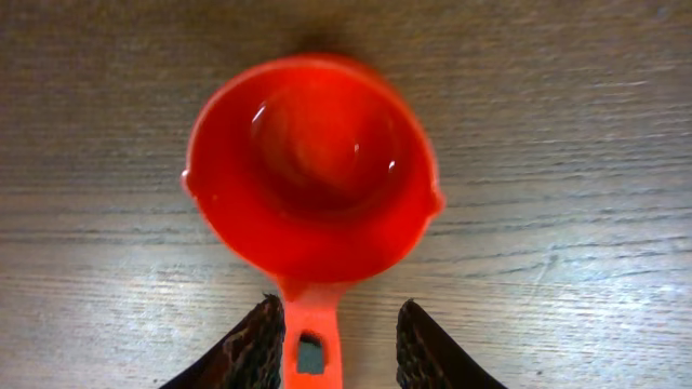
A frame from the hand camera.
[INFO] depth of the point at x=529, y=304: 123 millimetres
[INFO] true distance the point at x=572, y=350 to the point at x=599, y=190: 62 millimetres
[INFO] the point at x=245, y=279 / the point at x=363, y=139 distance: 68 millimetres
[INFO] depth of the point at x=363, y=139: 103 millimetres
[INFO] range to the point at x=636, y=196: 107 millimetres
